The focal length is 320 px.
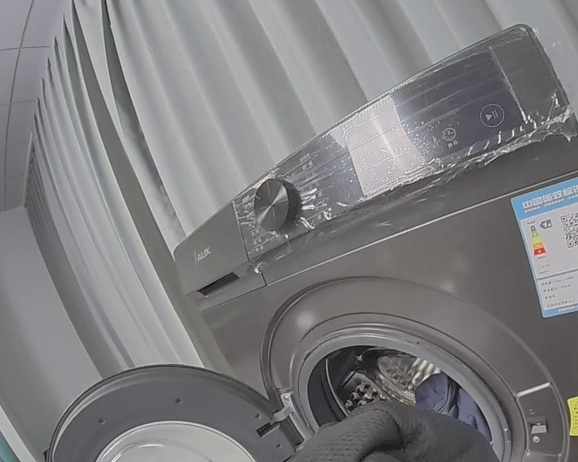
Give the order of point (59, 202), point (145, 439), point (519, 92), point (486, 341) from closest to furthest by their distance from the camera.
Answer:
point (519, 92)
point (486, 341)
point (145, 439)
point (59, 202)

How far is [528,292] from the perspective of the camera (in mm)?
218

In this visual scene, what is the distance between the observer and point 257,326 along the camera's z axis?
46.4 centimetres

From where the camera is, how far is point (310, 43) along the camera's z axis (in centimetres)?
89.9

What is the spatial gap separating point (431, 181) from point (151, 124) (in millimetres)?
1417

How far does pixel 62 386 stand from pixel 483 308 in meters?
4.479

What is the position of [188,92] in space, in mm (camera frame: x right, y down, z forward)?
(-400, -553, 1232)

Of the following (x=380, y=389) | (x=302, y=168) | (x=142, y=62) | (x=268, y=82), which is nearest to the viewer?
(x=302, y=168)

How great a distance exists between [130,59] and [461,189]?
5.525ft

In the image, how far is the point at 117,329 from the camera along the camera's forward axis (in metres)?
2.094

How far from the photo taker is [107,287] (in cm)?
196.0

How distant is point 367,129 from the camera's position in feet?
0.947

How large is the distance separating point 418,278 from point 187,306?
53.21 inches

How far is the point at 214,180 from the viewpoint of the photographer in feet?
4.062

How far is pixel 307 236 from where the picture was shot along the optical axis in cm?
35.1

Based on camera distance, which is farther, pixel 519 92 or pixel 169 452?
pixel 169 452

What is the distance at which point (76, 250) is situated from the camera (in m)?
2.170

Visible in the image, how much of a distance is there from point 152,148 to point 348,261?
1333mm

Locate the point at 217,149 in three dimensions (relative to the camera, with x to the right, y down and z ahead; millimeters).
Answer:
(-269, -307, 1201)

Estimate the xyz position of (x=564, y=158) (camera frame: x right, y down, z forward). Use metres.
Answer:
(0.202, -0.067, 0.185)

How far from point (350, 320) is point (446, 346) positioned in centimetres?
11.9

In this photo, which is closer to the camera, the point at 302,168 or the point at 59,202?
the point at 302,168

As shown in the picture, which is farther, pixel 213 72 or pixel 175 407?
pixel 213 72
